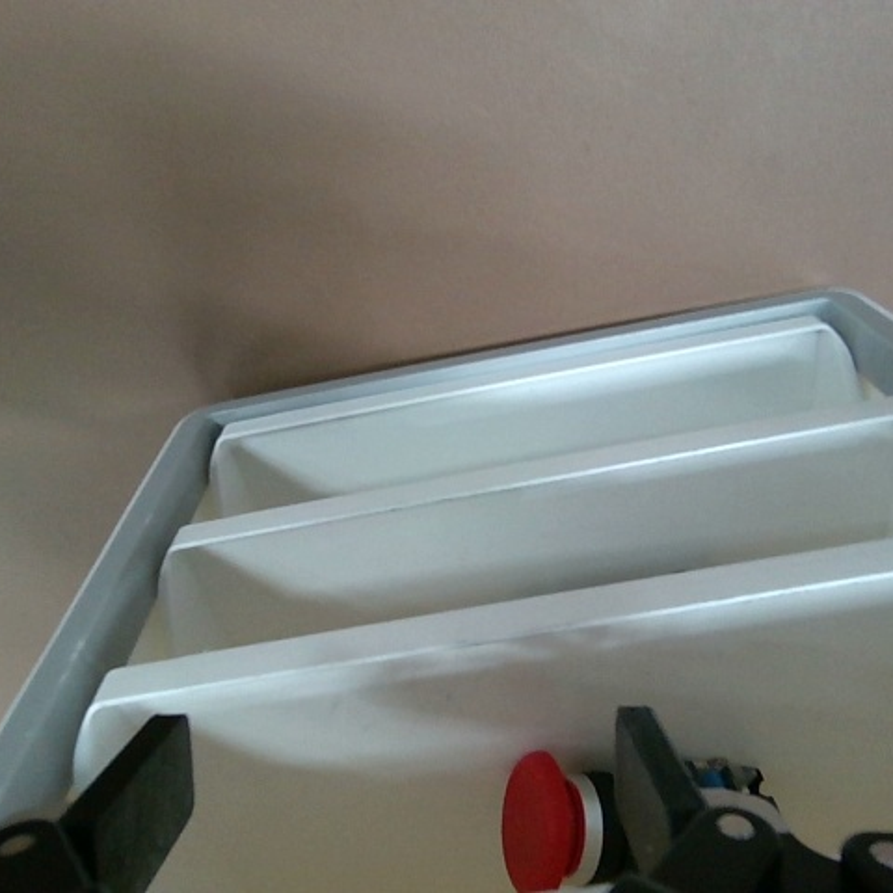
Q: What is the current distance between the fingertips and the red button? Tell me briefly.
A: 5.7 centimetres in a straight line.
